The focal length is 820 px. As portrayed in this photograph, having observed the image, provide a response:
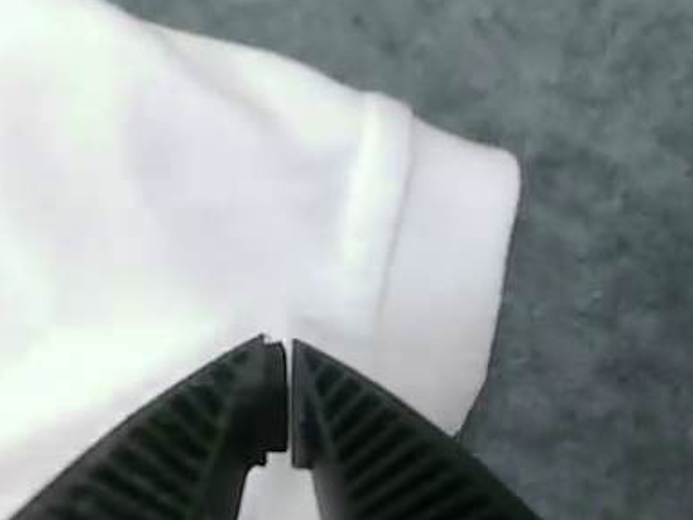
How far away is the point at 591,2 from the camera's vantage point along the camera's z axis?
13.1 centimetres

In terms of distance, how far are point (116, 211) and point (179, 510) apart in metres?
0.053

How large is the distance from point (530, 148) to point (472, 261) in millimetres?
21

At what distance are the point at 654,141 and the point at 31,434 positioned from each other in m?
0.112

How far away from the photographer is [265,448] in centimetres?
12.2

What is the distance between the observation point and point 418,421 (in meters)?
0.108

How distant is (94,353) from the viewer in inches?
5.19

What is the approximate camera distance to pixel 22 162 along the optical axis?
0.127 m

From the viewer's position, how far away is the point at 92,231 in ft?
0.423

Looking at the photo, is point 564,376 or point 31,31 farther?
point 564,376

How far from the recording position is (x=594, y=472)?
0.149 m

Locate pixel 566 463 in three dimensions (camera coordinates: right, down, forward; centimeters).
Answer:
(4.0, 3.7, 14.9)

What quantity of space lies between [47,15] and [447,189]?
67 mm

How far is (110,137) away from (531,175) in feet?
0.225

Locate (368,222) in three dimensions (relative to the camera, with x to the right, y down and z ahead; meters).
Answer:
(0.003, -0.006, 0.130)

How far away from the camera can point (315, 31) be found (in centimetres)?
13.1

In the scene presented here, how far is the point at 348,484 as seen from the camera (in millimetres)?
99

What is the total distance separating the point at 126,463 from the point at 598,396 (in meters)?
0.085

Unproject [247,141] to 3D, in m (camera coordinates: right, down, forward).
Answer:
(-0.015, -0.019, 0.127)
